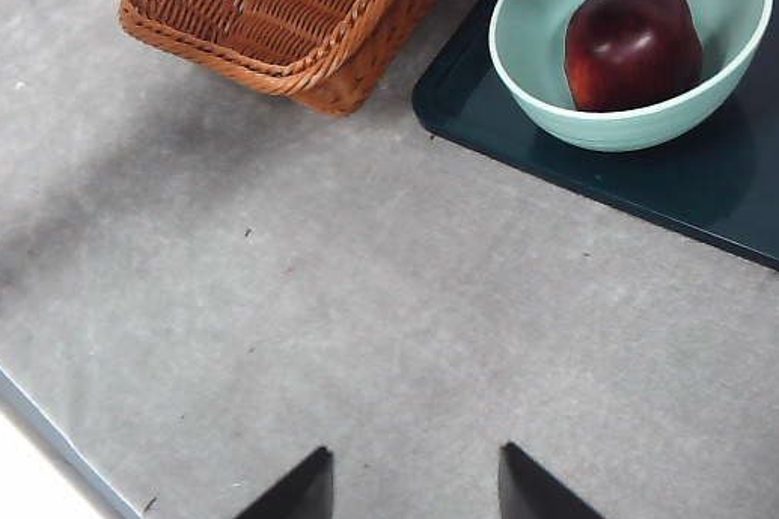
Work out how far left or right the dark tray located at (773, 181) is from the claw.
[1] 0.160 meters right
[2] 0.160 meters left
1
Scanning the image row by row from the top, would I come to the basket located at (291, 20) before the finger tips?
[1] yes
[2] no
1
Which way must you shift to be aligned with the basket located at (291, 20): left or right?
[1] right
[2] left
2
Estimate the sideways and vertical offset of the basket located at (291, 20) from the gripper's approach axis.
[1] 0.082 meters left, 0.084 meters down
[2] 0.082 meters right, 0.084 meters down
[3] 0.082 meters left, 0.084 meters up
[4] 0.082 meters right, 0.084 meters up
3
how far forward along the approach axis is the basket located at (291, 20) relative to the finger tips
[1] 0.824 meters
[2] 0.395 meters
2
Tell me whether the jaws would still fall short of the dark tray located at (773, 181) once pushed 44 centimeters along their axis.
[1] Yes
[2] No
2
